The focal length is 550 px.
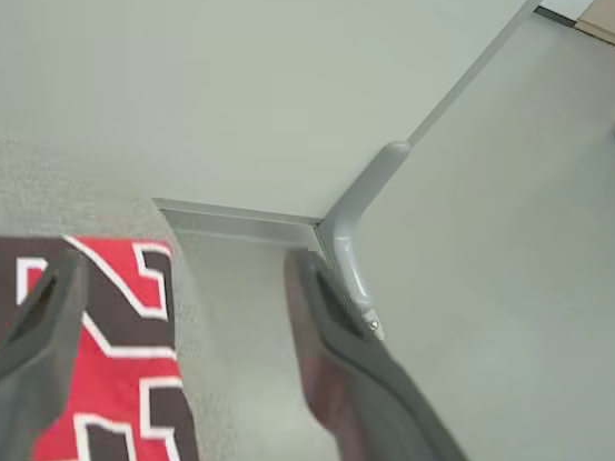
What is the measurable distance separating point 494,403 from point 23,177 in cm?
96.3

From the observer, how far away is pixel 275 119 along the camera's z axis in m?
0.67

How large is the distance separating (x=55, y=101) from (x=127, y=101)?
0.255 feet

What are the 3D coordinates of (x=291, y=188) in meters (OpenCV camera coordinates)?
(-0.022, -0.059, 0.784)

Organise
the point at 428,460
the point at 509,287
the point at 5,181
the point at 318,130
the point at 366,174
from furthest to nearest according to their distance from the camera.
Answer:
the point at 509,287 → the point at 366,174 → the point at 318,130 → the point at 5,181 → the point at 428,460

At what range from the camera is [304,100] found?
661 mm

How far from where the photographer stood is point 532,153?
5.775 feet

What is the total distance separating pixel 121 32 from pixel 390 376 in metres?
0.51

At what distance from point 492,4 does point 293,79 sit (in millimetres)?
222

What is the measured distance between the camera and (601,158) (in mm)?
2032

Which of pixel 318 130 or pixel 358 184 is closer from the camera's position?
pixel 318 130

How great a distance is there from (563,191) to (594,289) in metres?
0.34

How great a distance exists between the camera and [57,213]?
0.825 feet

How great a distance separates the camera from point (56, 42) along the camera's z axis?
485 millimetres

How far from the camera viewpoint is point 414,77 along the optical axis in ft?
2.27

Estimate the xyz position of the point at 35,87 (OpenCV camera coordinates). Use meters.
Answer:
(-0.272, -0.148, 0.512)

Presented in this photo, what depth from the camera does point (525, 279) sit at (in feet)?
4.44

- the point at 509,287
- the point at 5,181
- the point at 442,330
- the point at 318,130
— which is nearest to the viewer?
the point at 5,181

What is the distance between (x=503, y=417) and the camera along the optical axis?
1.03 meters

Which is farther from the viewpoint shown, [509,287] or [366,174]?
[509,287]

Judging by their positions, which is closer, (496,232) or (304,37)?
(304,37)

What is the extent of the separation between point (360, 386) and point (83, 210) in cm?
22.3

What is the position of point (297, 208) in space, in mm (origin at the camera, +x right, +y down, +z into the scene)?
(-16, -33, 835)
